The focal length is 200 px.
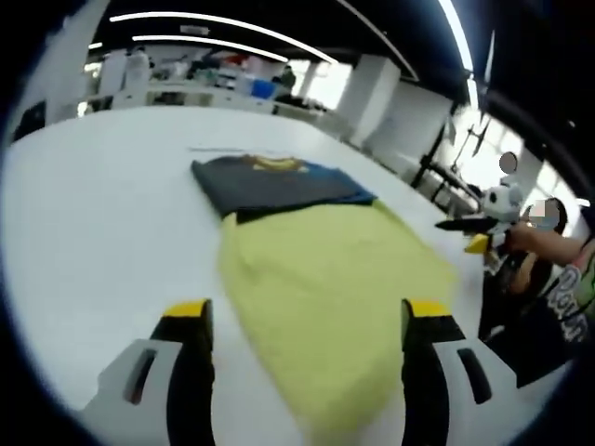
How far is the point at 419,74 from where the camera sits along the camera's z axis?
3.109m

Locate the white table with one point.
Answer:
(102, 231)

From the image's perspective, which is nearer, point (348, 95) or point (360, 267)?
point (360, 267)

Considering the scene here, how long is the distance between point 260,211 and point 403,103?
202.23 inches

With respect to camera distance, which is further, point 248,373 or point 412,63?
point 412,63

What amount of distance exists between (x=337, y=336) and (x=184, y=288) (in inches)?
5.22

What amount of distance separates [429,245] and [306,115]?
2708 millimetres

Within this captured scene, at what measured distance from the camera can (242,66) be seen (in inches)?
181.92

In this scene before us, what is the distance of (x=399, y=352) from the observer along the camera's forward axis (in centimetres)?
14.1

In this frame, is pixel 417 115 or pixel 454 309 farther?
pixel 417 115

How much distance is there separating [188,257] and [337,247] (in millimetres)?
171

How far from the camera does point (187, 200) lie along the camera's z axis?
0.217 metres

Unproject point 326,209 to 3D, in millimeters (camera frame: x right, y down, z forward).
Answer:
(33, -13, 312)

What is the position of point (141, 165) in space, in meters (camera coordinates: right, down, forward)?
(-0.272, -0.086, 0.235)

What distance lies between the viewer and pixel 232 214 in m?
0.209

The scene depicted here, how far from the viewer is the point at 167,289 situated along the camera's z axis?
0.123 meters

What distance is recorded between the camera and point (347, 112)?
3.949m

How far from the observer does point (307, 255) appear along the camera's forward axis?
8.34 inches
